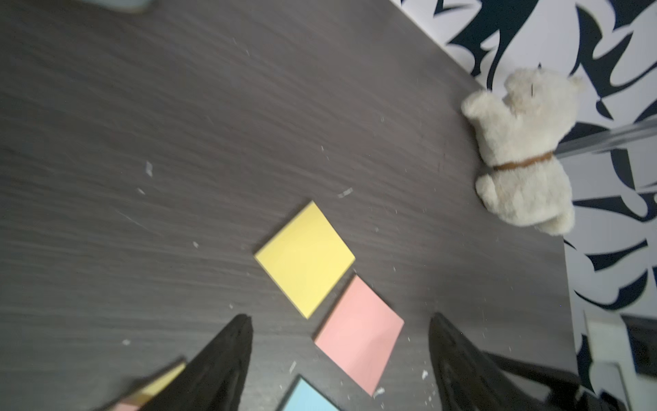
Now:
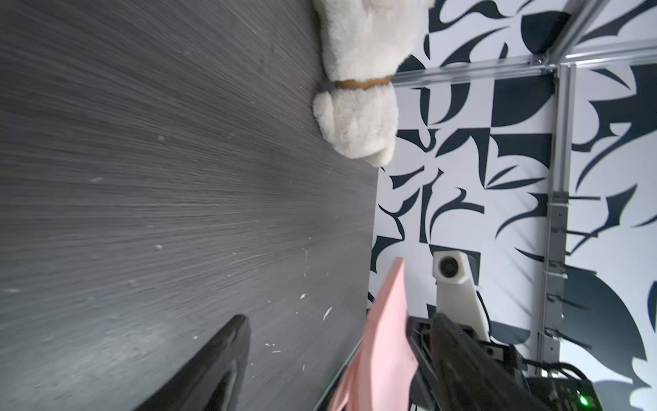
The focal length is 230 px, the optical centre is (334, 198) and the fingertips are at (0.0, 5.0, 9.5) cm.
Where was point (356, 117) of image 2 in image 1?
[519, 190]
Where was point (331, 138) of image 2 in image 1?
[496, 210]
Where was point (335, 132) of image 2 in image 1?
[499, 204]
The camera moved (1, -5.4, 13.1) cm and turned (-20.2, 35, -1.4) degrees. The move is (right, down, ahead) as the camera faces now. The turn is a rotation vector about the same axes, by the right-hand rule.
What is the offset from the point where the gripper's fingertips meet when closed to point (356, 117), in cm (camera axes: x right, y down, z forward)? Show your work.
Same point in image 1: (519, 190)
Lens distortion: small
With the camera's turn undone = (519, 190) rotated by (20.2, -35, 1.4) degrees = (354, 116)
Disparity in x = 354 - 356 = -2 px, too small to triangulate
Estimated depth: about 31.1 cm
Right of the camera: about 2.9 cm
Down from the camera: about -10.1 cm
Offset = (right, down, depth) - fingertips = (2.9, -10.1, 31.1) - (0.0, 5.0, 9.5) = (2.9, -15.1, 21.6) cm
Would closing now pinch that exact spot? no
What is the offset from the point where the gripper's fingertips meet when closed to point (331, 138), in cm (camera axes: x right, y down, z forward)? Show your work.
Same point in image 1: (496, 210)
Lens distortion: small
With the camera's turn undone = (496, 210) rotated by (20.2, -35, 1.4) degrees = (337, 132)
Disparity in x = 337 - 331 = 6 px, too small to triangulate
Estimated depth: about 33.2 cm
Right of the camera: about -0.4 cm
Down from the camera: about -8.0 cm
Offset = (right, down, depth) - fingertips = (-0.4, -8.0, 33.2) - (0.0, 5.0, 9.5) = (-0.4, -13.0, 23.7) cm
Would closing now pinch that exact spot? no
